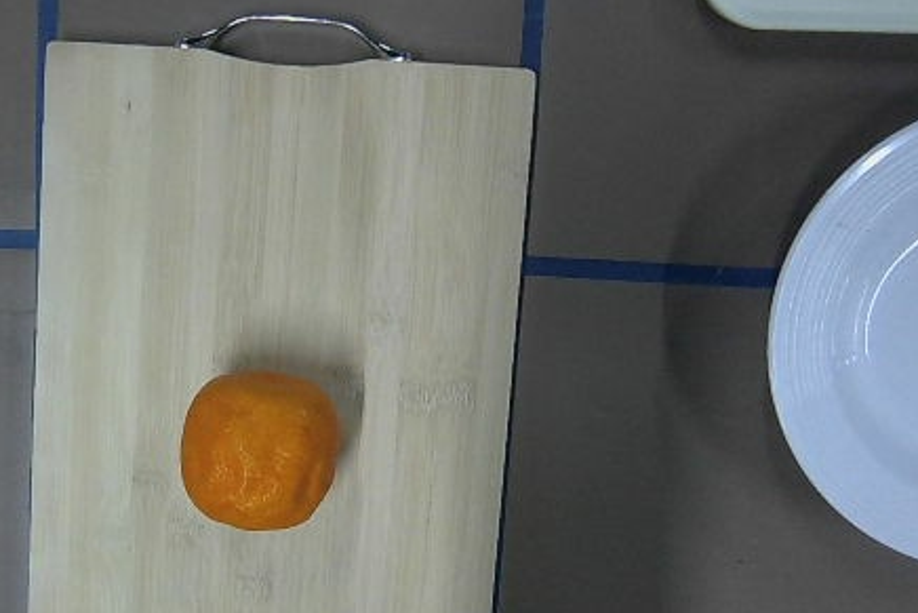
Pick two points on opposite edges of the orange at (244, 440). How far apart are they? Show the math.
True span ≈ 7.5 cm
Endpoints: (183, 425), (340, 464)
Span in the image = √((340 − 183)² + (464 − 425)²) = 162 px
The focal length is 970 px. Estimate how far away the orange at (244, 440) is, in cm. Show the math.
Distance from the camera = focal length × true span / span in the image = 970 × 7.5 / 162 = 44.9 cm
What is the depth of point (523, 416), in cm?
49.6
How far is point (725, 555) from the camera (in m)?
0.500
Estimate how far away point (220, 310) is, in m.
0.491
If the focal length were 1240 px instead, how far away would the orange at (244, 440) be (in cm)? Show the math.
Distance from the camera = focal length × true span / span in the image = 1240 × 7.5 / 162 = 57.4 cm
